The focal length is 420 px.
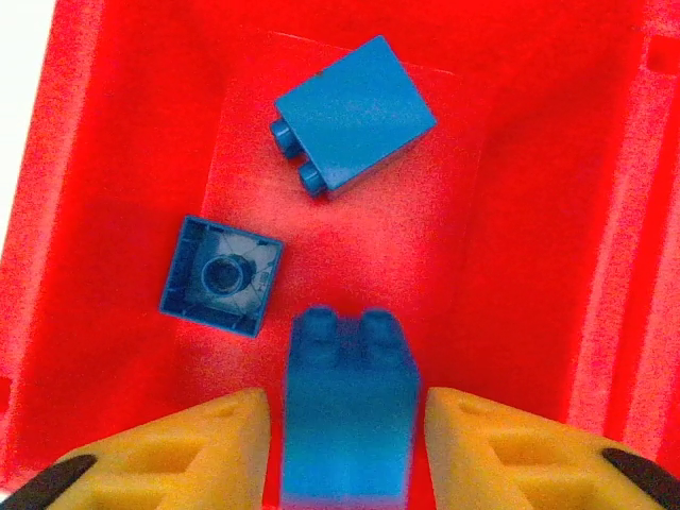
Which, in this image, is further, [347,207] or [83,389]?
[347,207]

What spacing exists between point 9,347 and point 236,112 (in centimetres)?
10.2

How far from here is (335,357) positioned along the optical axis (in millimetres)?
91

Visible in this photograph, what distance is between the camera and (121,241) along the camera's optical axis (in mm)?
100

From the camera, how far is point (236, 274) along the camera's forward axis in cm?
14.0

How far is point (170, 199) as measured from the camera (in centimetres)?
12.1

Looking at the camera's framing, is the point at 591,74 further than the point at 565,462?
Yes

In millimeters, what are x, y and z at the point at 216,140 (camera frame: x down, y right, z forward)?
(-40, -44, 148)

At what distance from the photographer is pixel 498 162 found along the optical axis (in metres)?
0.14

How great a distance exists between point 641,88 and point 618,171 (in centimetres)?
1.7

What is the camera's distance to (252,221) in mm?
150

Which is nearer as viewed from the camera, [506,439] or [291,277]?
[506,439]

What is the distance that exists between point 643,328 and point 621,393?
0.044 feet

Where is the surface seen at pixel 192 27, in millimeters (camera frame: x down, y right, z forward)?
(-61, -39, 110)

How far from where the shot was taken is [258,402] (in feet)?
0.28

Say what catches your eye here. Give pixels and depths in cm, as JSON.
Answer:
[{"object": "red tray", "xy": [510, 213], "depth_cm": 12.2}, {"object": "blue lego", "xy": [350, 409], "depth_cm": 8.8}]

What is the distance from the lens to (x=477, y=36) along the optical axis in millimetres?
127

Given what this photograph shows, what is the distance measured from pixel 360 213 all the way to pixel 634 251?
0.09 metres
